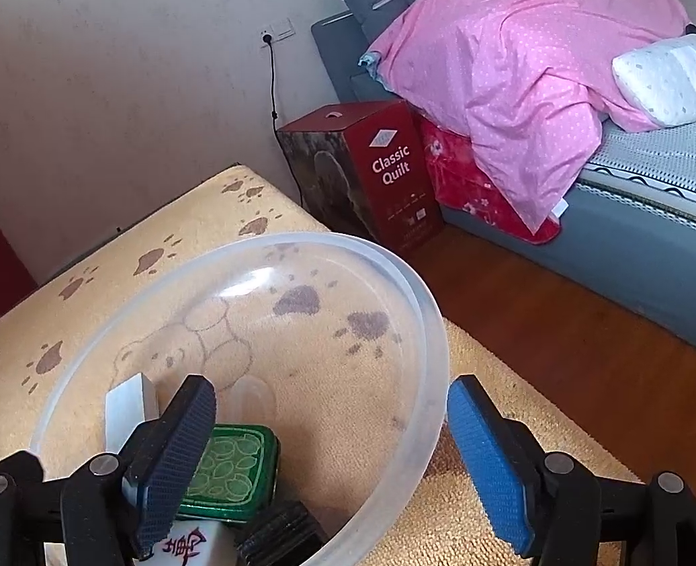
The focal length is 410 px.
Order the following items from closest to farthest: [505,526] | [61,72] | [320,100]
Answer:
[505,526] < [61,72] < [320,100]

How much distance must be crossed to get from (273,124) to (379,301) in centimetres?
150.4

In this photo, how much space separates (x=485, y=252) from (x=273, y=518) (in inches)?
50.93

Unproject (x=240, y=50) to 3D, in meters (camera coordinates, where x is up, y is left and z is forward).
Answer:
(0.937, 0.429, 1.440)

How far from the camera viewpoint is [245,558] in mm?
112

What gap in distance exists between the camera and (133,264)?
391 millimetres

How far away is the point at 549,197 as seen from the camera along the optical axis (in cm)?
96.2

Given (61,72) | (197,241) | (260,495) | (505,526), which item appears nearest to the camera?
(505,526)

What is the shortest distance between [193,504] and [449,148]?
51.82 inches

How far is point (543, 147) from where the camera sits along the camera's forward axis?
901mm

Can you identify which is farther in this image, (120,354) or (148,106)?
(148,106)

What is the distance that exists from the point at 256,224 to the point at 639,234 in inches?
34.21

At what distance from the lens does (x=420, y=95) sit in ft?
4.10

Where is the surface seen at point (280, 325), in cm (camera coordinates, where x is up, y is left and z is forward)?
(-2.4, 3.9, 23.7)

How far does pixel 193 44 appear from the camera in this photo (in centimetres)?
135.2

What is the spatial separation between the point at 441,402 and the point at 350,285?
0.403ft

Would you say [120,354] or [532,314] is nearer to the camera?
[120,354]

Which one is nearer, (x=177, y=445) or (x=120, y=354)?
(x=177, y=445)

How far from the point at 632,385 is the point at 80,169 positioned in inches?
75.30

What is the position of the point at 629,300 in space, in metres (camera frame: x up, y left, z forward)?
(-0.050, -0.727, 0.892)

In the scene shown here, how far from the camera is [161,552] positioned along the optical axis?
0.381 ft

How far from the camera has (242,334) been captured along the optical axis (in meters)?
0.24

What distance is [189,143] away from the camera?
1.50 meters
